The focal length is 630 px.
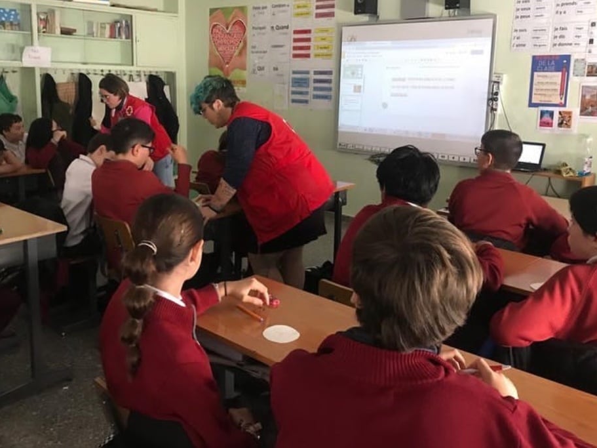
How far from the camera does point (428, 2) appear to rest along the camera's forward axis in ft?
16.6

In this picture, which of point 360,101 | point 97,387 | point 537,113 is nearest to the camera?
point 97,387

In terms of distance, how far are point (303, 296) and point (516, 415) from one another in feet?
3.70

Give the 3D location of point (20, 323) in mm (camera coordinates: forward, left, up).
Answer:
(3517, 1571, -559)

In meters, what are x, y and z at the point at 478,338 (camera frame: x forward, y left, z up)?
(2.48, -0.71, -0.45)

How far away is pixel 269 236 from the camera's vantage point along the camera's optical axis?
3.20 metres

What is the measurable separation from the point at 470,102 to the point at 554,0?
906mm

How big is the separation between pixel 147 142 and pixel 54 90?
343cm

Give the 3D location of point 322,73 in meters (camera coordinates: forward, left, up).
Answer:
(5.91, -0.23, 1.41)

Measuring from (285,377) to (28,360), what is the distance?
2437 millimetres

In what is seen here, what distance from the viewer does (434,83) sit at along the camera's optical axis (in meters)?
5.07

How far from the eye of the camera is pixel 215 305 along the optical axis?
1.96m

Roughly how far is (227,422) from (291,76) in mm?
5146

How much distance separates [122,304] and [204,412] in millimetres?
317

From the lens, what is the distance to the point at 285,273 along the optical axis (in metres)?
3.45

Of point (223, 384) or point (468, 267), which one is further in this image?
point (223, 384)

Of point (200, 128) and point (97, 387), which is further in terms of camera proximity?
point (200, 128)

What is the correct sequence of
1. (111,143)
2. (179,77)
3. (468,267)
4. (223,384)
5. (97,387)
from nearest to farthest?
(468,267) → (97,387) → (223,384) → (111,143) → (179,77)

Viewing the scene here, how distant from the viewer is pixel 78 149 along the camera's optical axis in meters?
5.08

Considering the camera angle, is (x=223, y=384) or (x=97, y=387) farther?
(x=223, y=384)

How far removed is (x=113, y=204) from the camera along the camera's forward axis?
3.04 meters

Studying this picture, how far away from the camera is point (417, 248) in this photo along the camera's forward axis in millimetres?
978

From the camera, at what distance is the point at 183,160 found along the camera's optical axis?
13.1 ft
